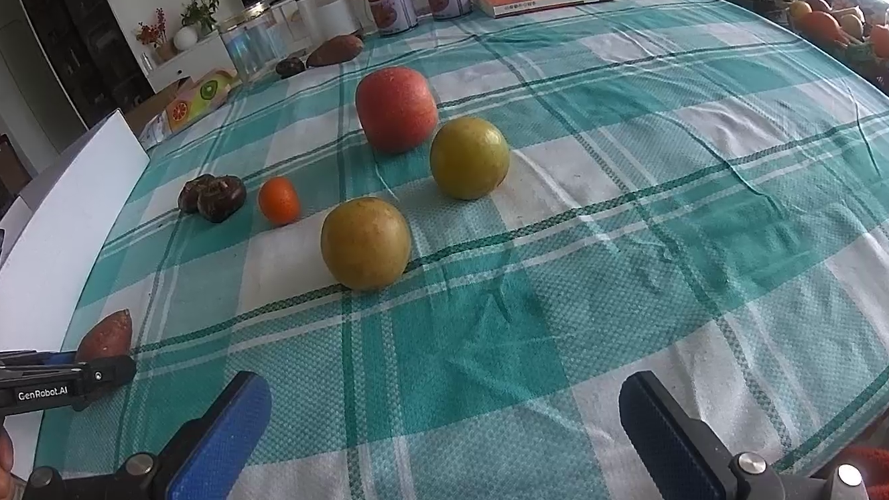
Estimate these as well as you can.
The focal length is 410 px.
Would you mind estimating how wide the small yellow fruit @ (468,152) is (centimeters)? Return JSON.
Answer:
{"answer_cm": 4.8}
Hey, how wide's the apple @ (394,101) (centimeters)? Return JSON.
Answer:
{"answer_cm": 5.5}
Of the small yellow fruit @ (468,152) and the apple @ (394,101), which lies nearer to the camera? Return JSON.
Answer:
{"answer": "small yellow fruit"}
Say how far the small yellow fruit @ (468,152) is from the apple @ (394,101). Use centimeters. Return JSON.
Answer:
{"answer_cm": 8.0}
